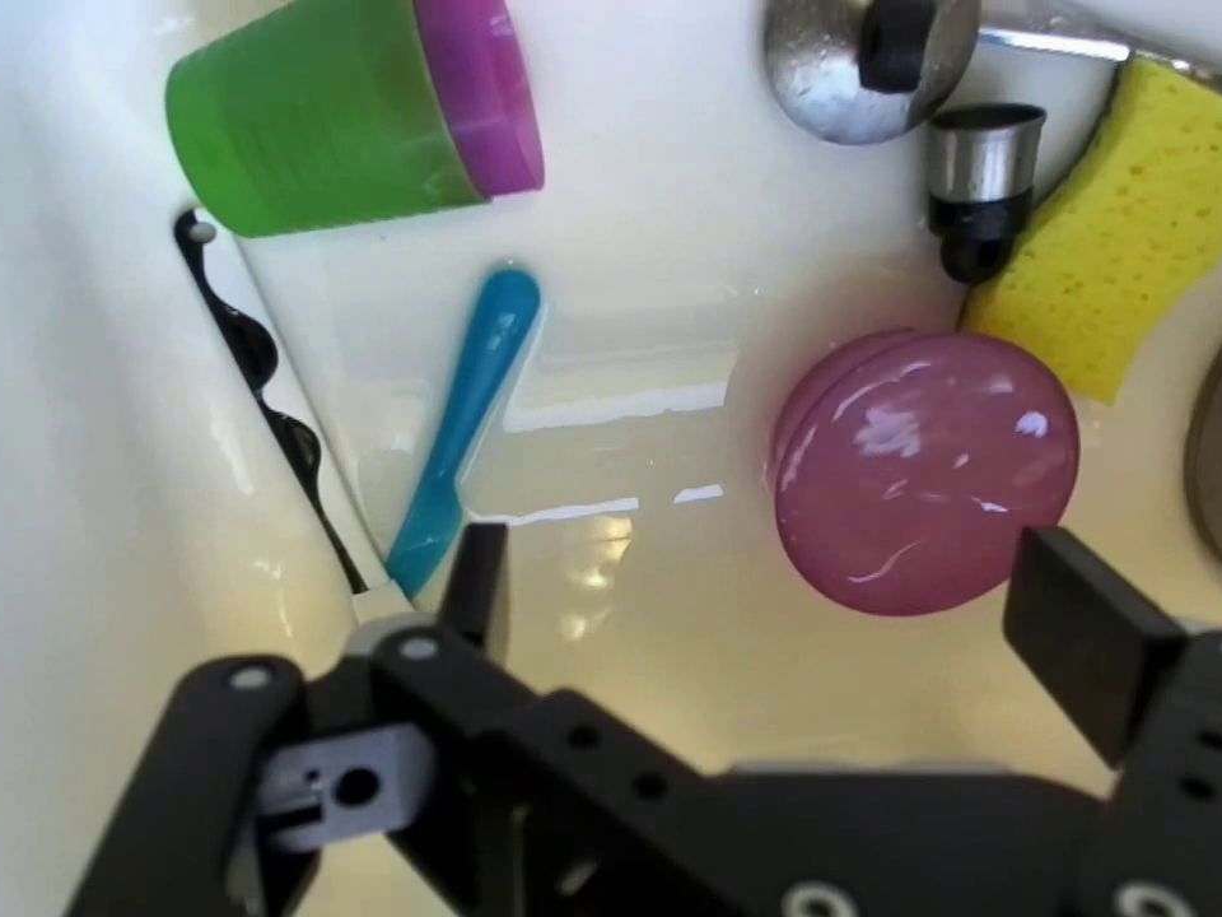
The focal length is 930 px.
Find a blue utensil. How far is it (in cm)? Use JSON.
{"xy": [466, 420], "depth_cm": 37.5}
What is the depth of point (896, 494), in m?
0.357
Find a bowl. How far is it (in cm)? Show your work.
Position in the image: (923, 471)
Edge pixels: (766, 473), (1077, 473)
Apparent size = 1077 - 766 = 311 px
Real size ≈ 12.1 cm
Distance from the camera = focal length * real size / apparent size = 930 * 12.1 / 311 = 36.2 cm
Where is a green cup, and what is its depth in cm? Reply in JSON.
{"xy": [325, 122], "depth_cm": 26.7}
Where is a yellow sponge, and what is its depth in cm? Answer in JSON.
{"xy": [1134, 229], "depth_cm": 35.3}
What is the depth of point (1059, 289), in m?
0.361
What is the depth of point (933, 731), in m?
0.467
